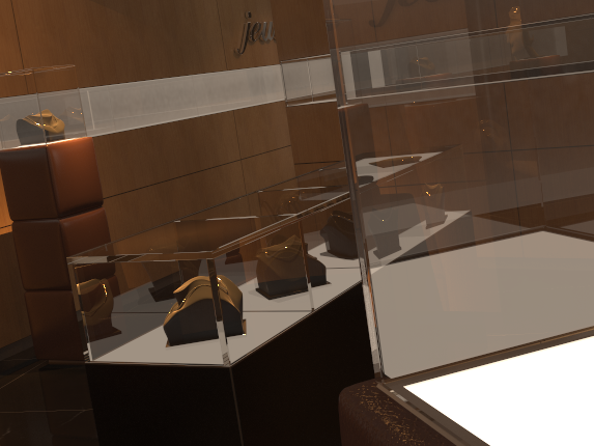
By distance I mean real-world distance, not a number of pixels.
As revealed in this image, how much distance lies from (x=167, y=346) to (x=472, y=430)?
8.46 feet

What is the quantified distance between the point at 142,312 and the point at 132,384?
10.4 inches

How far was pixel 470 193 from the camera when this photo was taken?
478mm

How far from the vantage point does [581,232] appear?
1.27 feet

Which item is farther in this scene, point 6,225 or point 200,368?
point 6,225

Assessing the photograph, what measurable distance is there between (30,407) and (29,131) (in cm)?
178

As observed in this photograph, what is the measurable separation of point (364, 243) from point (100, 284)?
2.58 metres

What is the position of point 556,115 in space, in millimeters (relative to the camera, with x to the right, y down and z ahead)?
(111, -46, 388)

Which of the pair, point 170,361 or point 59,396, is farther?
point 59,396

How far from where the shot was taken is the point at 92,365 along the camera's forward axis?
3.21 metres

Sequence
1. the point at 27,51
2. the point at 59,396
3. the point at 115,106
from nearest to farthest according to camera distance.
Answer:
the point at 59,396 < the point at 27,51 < the point at 115,106

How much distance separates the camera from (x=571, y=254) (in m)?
0.40

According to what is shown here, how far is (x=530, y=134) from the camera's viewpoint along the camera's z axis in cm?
41

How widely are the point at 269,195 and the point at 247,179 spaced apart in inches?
220

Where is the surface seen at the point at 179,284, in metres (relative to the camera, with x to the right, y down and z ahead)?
(-0.37, 0.20, 2.96)

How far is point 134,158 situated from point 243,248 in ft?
17.0

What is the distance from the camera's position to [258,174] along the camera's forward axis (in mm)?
9790

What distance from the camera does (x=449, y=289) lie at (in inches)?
20.7

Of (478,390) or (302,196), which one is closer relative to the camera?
(478,390)

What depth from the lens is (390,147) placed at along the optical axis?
57 centimetres

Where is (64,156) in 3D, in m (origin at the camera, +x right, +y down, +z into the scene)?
(-1.53, -0.44, 6.12)

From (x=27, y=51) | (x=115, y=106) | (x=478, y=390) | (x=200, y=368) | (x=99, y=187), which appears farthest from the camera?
(x=115, y=106)

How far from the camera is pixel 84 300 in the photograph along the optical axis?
3172 mm
